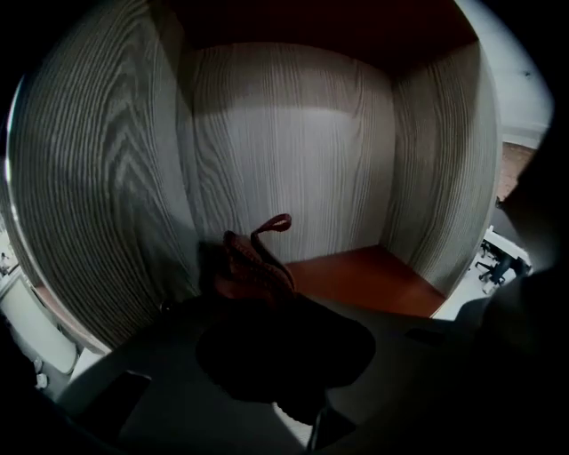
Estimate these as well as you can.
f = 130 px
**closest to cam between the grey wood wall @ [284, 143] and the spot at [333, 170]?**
The grey wood wall @ [284, 143] is closer.

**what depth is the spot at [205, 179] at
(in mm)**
I'd estimate 127 mm.

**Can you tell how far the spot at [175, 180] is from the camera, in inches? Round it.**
I'd estimate 4 in.

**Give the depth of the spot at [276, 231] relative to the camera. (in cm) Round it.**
It's about 17 cm away.

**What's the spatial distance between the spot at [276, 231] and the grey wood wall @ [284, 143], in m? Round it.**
Straight line: 0.10 m.

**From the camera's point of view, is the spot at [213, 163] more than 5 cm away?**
yes

